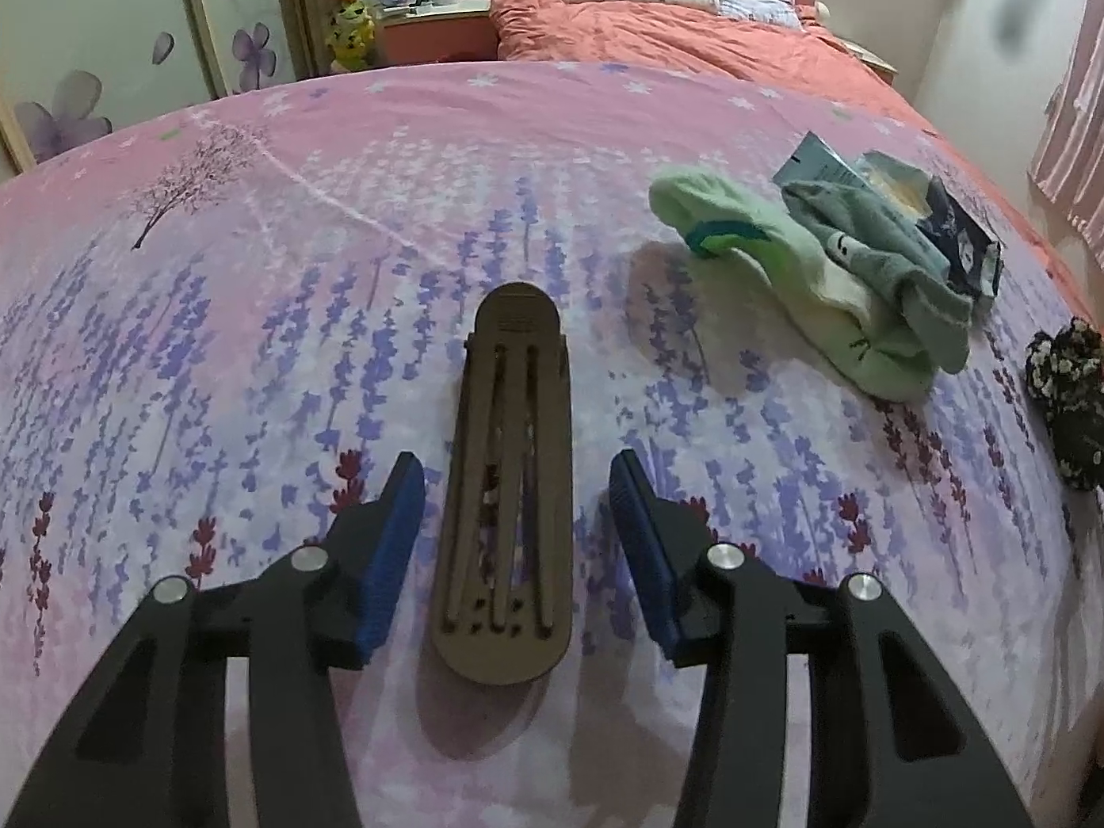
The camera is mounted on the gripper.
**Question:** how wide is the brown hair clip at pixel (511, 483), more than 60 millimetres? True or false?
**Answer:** False

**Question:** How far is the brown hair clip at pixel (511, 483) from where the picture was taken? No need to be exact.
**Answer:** 119 millimetres

